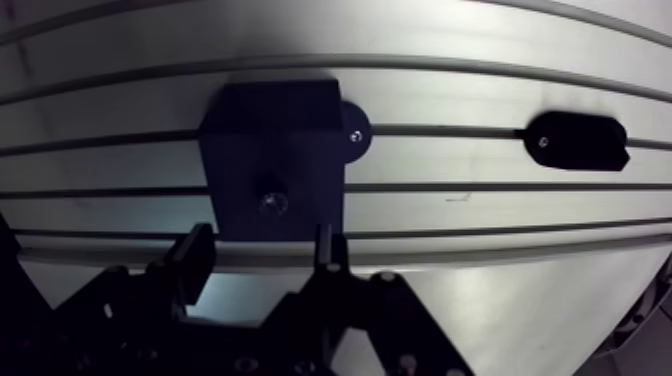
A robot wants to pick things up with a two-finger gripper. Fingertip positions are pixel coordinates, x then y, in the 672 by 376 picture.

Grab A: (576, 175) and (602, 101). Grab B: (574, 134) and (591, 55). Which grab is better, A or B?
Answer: A

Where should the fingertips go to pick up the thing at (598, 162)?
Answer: [[573, 173], [591, 102]]

